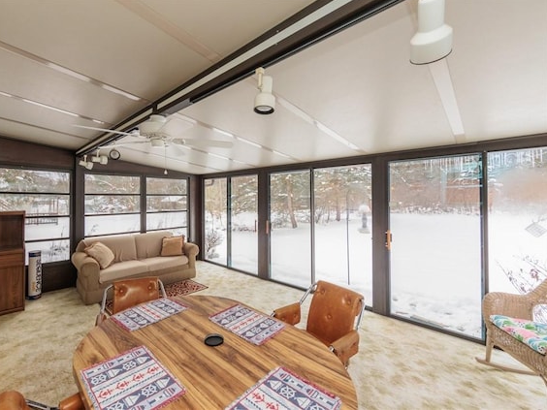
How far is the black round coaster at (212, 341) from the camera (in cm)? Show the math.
Edges: (204, 340), (224, 340)
True size ≈ 12.4 cm
Size in pixels = 224 - 204 = 20 px
Focal length ≈ 250 px
Distance = focal length * true size / size in pixels = 250 * 12.4 / 20 = 155.0 cm
